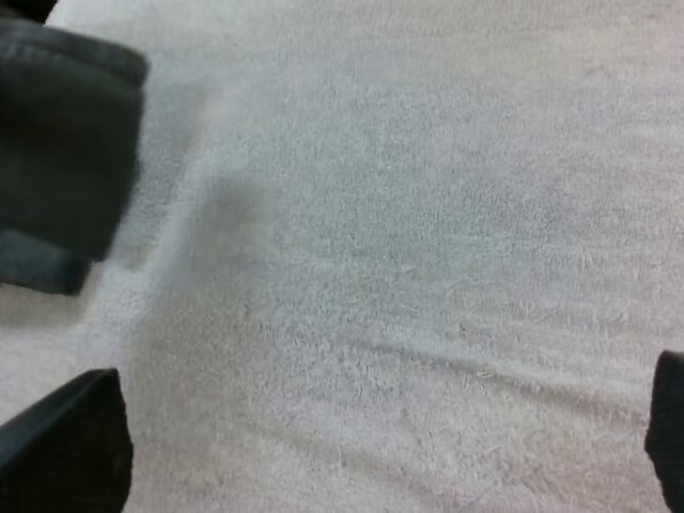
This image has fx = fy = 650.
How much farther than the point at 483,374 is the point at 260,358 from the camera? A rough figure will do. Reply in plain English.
Relative to the point at 483,374, the point at 260,358 is further back by 7 centimetres.
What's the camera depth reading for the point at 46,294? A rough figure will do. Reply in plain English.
In this image, the depth of the point at 46,294 is roughly 56 centimetres.
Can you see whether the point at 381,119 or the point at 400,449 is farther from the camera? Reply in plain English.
Of the point at 381,119 and the point at 400,449, the one farther from the camera is the point at 381,119.
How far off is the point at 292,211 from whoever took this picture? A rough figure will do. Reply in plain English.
In this image, the depth of the point at 292,211 is roughly 49 centimetres.
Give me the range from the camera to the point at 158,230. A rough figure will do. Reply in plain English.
In this image, the depth of the point at 158,230 is roughly 54 centimetres.
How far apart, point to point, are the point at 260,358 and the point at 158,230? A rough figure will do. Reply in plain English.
The point at 260,358 and the point at 158,230 sit about 16 centimetres from each other.
